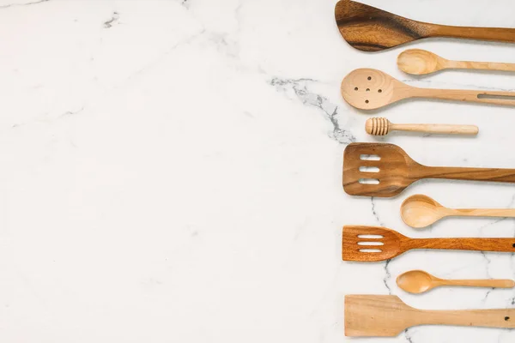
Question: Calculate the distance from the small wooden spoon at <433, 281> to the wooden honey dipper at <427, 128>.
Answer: About 0.22 metres.

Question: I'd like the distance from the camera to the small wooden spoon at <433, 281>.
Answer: About 1.21 metres.

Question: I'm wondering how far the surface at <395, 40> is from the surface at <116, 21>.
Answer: About 0.40 metres.

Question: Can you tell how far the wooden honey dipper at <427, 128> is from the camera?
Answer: About 1.19 metres.

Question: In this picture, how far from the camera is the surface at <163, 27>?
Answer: About 1.23 metres.

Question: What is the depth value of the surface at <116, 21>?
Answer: About 1.23 metres.

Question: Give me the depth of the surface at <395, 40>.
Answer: About 1.22 metres.

